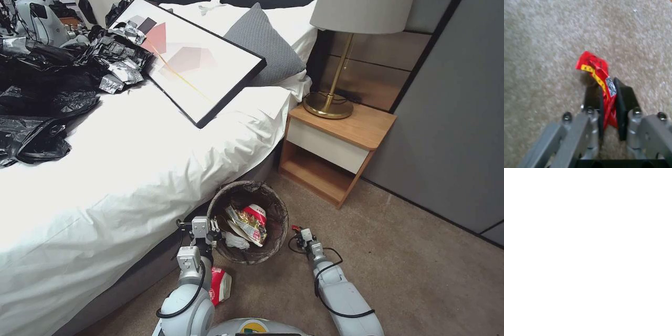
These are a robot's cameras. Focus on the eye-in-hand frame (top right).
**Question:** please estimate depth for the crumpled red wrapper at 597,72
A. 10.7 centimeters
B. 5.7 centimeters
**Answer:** A.

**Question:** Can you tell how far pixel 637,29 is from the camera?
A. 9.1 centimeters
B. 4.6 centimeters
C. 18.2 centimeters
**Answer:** C.

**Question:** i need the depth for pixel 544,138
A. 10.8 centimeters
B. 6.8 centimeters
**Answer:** B.

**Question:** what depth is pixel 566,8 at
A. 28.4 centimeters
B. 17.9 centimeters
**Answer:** B.

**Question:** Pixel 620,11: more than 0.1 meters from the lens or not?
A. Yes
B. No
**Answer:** A.

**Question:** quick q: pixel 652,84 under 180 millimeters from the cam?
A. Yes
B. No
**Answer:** A.

